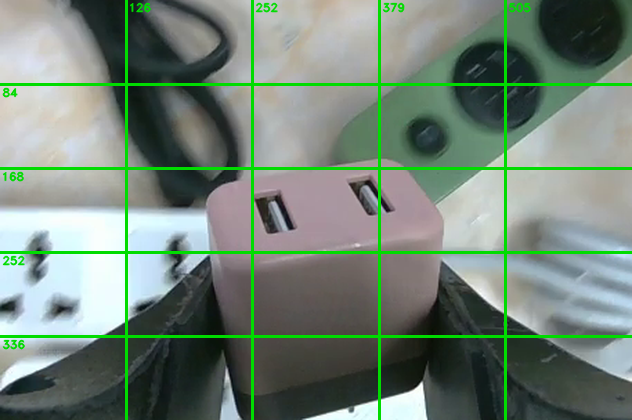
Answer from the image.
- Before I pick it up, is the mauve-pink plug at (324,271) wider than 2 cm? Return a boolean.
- true
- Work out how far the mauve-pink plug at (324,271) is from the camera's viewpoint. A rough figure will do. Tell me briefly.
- In camera coordinates, the mauve-pink plug at (324,271) has a depth of 10 cm.
